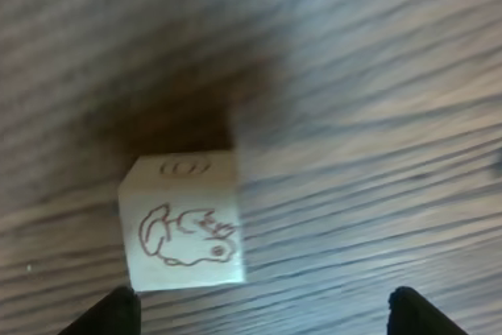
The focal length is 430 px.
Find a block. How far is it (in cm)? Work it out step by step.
Position in the image: (179, 213)
Opposite edges: (123, 225), (237, 216)
Size in pixels = sqrt((237 - 123)**2 + (225 - 216)**2) = 114 px
Physical size ~ 2.9 cm
Distance = focal length * physical size / size in pixels = 430 * 2.9 / 114 = 10.9 cm
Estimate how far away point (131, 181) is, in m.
0.11
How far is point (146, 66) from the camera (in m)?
0.13
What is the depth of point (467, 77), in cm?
13.3
